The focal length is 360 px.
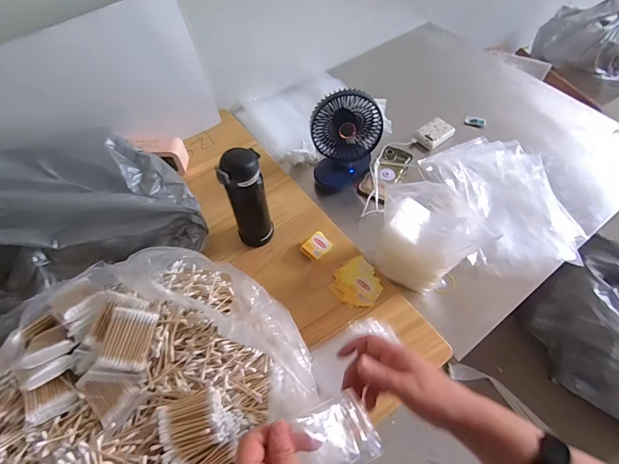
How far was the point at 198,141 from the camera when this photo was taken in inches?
33.45

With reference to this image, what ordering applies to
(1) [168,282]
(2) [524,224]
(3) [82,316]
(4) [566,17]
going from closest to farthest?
(3) [82,316]
(1) [168,282]
(2) [524,224]
(4) [566,17]

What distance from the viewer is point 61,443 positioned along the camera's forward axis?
1.411ft

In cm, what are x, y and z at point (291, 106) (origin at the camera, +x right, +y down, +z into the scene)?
(-4.8, -33.9, 96.3)

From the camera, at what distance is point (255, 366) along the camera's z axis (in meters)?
0.486

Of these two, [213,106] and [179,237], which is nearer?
[179,237]

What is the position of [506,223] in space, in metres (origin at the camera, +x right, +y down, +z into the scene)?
(0.425, -0.018, 0.769)

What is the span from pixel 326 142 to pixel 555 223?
511 millimetres

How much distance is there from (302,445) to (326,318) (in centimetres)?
29.6

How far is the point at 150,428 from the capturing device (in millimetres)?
433

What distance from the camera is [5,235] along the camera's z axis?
1.897ft

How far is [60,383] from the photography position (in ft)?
1.503

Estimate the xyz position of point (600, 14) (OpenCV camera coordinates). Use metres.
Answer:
(1.243, -0.932, 1.522)

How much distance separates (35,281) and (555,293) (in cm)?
128.9

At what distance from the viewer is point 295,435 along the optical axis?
33.2 centimetres

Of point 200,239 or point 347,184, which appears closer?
point 200,239

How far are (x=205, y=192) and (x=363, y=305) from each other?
431 millimetres

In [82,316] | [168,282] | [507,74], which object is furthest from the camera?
[507,74]

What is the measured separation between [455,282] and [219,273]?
455 mm

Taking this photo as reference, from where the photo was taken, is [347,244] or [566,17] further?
[566,17]

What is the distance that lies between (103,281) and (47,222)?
15.9 centimetres

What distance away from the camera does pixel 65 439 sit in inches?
16.98

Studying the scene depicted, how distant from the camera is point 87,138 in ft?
2.184
